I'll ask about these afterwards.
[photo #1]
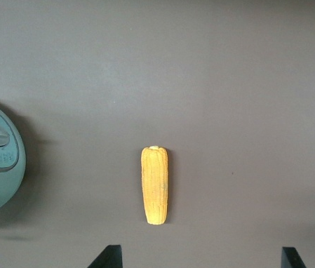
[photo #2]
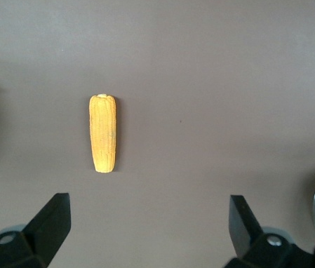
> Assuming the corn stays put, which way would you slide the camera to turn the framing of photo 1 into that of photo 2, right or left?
Right
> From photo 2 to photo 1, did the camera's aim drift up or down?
Up
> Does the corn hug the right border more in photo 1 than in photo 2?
Yes
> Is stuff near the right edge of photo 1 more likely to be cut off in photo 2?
No
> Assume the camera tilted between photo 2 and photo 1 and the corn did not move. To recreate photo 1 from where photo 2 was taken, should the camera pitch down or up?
Up
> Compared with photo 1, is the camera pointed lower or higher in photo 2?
Lower
